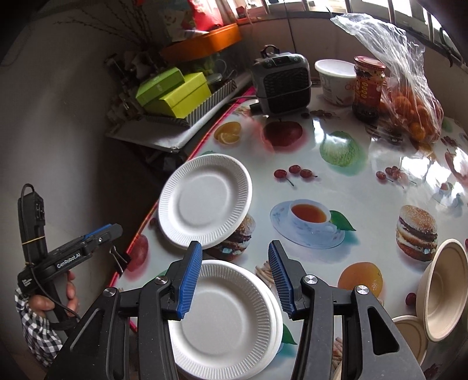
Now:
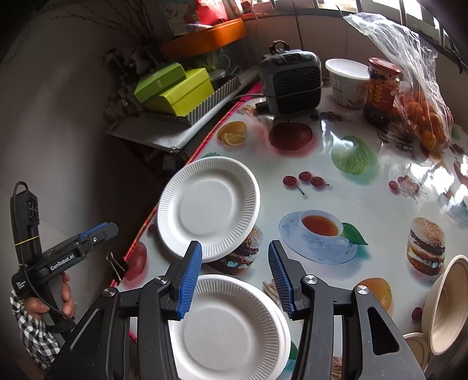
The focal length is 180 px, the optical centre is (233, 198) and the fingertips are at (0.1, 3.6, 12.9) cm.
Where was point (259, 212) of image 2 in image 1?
[252, 202]
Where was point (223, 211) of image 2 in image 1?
[219, 203]
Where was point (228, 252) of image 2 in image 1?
[223, 239]
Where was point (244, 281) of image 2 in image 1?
[238, 266]
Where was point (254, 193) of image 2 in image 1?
[247, 185]
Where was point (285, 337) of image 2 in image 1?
[277, 320]
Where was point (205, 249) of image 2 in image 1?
[202, 238]
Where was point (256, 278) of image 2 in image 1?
[249, 263]
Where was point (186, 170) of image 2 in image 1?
[185, 167]
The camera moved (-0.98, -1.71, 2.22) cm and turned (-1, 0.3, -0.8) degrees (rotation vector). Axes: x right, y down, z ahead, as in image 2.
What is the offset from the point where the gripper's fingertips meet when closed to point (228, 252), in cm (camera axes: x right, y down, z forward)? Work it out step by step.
Same point in image 1: (223, 239)
Lens distortion: too large to triangulate
Depth by eye ≈ 22.6 cm
Right of the camera ≈ -0.7 cm
Down from the camera ≈ 7.0 cm
Offset = (right, down, depth) - fingertips = (-0.7, 7.0, 22.6) - (0.1, 3.6, 12.9) = (-0.8, 3.4, 9.7) cm
Between the fingers? no
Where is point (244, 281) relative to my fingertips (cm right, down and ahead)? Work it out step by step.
Same point in image 1: (238, 266)
Lens distortion: too large to triangulate
Depth by eye ≈ 21.2 cm
Right of the camera ≈ 1.4 cm
Down from the camera ≈ 10.6 cm
Offset = (right, down, depth) - fingertips = (1.4, 10.6, 21.2) - (0.1, 3.6, 12.9) = (1.3, 7.0, 8.3) cm
Between the fingers? no
